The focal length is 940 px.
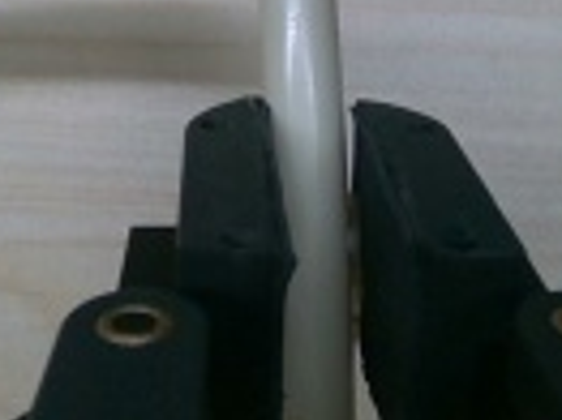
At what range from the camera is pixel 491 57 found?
17.1 cm

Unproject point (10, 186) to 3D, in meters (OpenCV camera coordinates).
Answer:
(-0.048, -0.004, 0.164)

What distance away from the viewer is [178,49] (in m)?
0.172

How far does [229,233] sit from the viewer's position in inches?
3.13

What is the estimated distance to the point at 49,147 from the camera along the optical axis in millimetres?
166

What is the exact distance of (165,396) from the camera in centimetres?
6.5

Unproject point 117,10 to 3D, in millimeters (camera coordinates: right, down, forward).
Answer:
(-31, -38, 174)

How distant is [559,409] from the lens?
0.215 ft

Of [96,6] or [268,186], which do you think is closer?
[268,186]

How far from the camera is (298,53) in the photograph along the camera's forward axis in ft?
0.324

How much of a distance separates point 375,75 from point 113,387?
115 mm

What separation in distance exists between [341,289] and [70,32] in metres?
0.101

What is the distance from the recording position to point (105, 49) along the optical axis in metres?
0.172

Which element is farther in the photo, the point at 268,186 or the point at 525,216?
the point at 525,216

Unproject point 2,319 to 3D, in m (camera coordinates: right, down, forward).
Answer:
(-0.047, 0.018, 0.157)

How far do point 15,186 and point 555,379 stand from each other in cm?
11.8

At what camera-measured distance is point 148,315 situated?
0.074 meters

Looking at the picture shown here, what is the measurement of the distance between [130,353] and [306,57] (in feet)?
0.138

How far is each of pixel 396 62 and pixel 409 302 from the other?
99 mm

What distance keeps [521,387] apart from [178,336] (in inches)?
1.02
